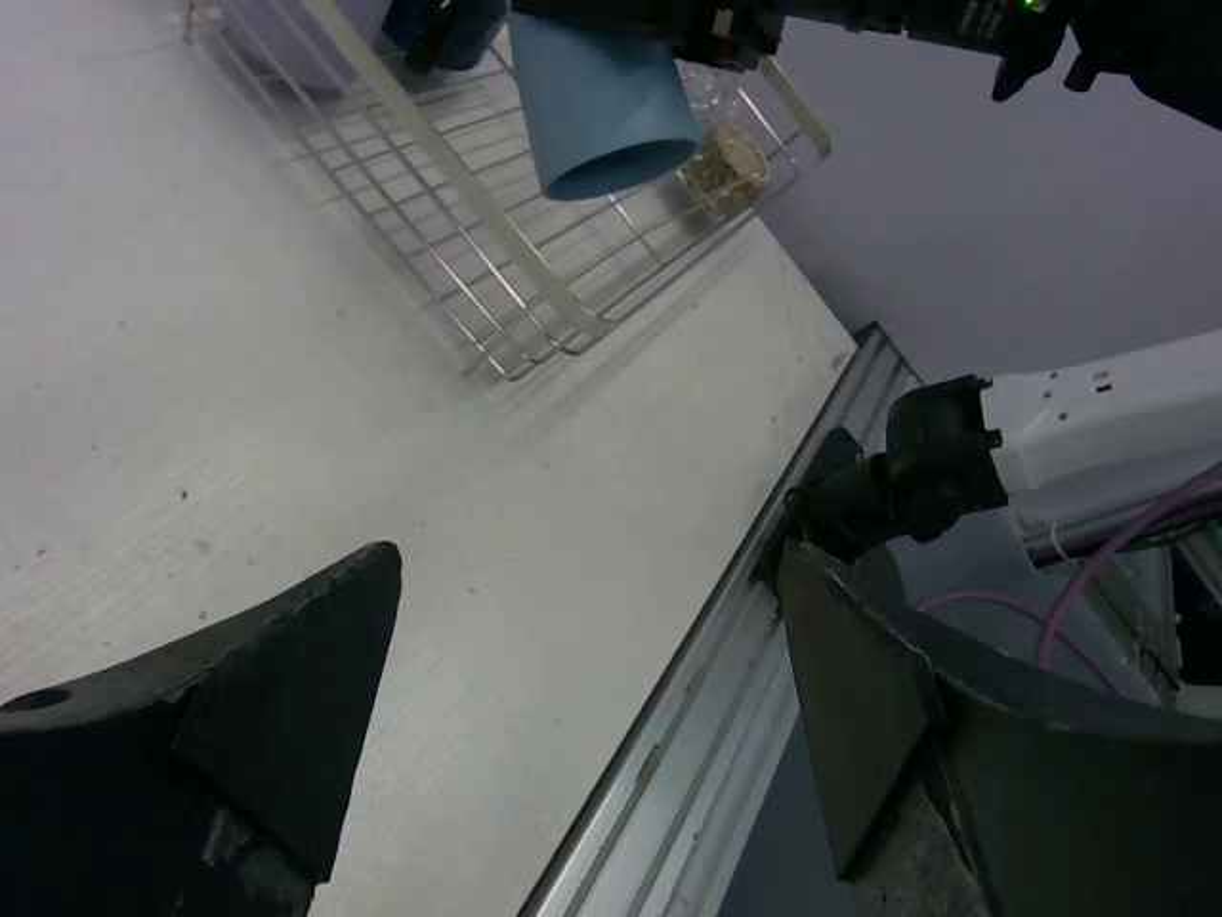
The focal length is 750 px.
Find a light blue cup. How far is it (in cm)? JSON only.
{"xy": [604, 104], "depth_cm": 31.6}
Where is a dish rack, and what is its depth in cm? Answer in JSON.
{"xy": [434, 209], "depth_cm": 46.4}
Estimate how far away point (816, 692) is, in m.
0.131
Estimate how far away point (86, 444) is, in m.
0.298
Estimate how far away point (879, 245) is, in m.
0.746
